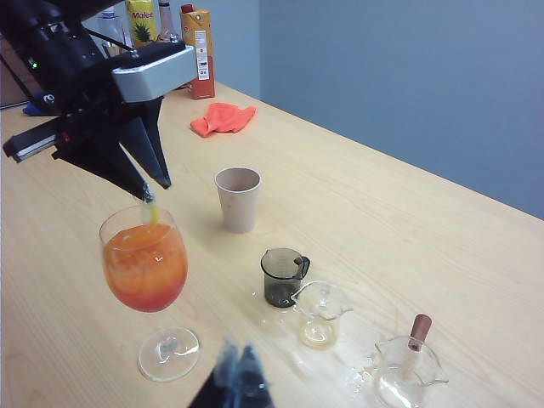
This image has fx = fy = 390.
depth reading for the point at [461, 86]: 1.55 m.
dist the point at [275, 31] to the point at [516, 78]: 1.23 m.
distance from camera to the point at [299, 104]: 2.21 m.
lens-to-point at [197, 178] distance: 0.80 m.
depth order the point at [50, 232] vs the point at [516, 78] - farther: The point at [516, 78].
the point at [36, 122] distance from lens: 0.99 m.
the point at [275, 31] depth from viewpoint: 2.13 m.
